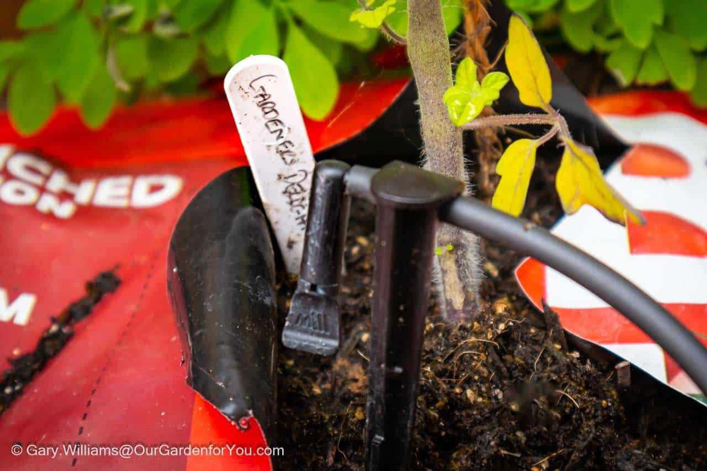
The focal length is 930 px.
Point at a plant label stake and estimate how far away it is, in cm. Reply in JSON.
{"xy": [274, 146], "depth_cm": 32.8}
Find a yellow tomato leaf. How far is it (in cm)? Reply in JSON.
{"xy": [527, 65], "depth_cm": 27.5}
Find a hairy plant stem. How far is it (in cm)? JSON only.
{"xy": [509, 121], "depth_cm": 28.7}
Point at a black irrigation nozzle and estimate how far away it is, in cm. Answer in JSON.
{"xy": [400, 304], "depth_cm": 26.6}
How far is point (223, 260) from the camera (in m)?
0.324
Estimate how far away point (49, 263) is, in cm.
39.0
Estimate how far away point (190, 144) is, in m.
0.424
